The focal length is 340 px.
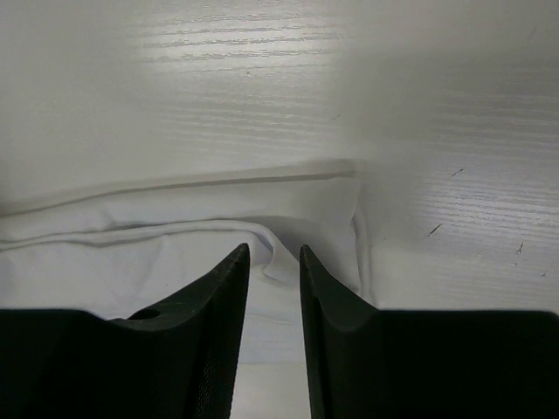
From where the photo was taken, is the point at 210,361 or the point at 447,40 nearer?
the point at 210,361

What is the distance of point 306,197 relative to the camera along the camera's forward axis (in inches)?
7.78

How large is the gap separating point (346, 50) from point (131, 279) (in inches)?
7.95

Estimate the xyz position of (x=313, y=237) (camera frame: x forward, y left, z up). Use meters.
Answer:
(0.207, -0.015, -0.019)

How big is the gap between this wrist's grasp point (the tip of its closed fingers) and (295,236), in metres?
0.060

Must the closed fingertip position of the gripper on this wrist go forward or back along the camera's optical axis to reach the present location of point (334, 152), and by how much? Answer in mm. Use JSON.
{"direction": "forward", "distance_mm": 39}

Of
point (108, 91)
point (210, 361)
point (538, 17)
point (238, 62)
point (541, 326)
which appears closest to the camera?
point (541, 326)

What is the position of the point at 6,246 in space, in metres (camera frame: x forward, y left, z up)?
(0.262, 0.217, -0.031)

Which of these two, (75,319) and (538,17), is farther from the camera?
(538,17)

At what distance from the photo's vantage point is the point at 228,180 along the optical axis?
0.213m

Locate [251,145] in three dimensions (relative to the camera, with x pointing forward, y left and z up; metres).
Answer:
(0.197, 0.021, 0.035)

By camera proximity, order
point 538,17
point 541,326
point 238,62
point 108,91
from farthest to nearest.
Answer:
point 108,91, point 238,62, point 538,17, point 541,326

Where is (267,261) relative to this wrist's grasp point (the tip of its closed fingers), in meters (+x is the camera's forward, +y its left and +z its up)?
(0.055, 0.006, -0.013)

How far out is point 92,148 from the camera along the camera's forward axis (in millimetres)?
225

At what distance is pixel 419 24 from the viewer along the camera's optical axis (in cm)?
15.0

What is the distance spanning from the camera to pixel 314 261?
0.122 metres

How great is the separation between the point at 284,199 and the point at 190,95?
79 mm

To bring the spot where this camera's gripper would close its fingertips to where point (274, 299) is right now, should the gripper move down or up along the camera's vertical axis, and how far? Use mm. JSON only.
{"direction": "down", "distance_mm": 42}

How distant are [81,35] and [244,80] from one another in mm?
97

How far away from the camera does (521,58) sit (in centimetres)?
14.7

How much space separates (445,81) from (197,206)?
0.511 feet

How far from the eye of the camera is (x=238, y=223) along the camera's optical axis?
0.206 meters

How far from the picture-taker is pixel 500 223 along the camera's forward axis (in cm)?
18.6

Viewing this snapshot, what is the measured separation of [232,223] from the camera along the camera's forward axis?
20.7 cm

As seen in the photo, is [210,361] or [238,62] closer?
[210,361]

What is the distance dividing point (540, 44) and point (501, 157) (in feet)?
0.167

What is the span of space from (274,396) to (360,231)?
201 millimetres
